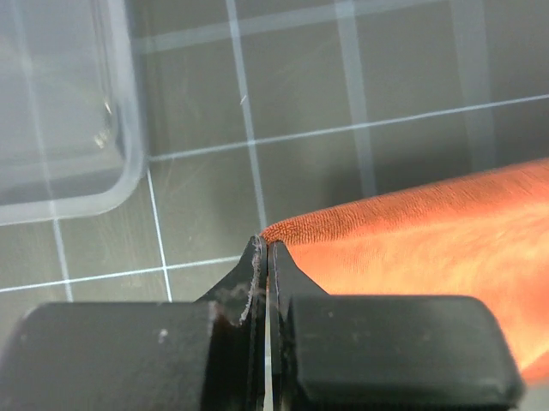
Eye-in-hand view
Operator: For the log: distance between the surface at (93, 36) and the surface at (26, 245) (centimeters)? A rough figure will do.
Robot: 21 centimeters.
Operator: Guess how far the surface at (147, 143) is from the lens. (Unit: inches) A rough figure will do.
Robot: 12 inches.
